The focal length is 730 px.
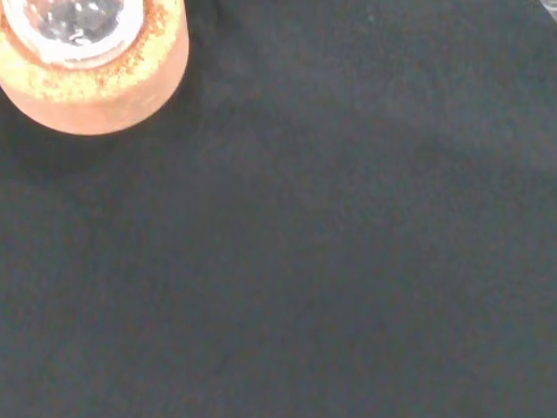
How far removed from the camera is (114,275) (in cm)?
28.0

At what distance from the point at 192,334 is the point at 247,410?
0.035 metres

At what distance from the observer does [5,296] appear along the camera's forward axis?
0.902 ft

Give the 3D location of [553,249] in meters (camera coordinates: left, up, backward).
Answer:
(-0.108, -0.016, -0.293)

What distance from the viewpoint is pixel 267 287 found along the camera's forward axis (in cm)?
28.2

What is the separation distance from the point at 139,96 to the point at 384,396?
145 millimetres

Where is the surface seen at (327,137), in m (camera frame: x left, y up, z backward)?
(-0.020, 0.029, -0.300)

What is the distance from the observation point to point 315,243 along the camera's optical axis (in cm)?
28.8

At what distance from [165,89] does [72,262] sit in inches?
3.01

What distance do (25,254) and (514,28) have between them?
0.218 m

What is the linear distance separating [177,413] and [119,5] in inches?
5.92

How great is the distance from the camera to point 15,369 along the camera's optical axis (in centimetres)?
26.8

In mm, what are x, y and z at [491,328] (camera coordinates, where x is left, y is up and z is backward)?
(-81, -46, -283)

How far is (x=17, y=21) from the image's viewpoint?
0.861ft

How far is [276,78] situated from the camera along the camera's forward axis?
300 millimetres

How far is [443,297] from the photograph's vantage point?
0.285 m

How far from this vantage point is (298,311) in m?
0.280

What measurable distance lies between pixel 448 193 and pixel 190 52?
0.392 feet
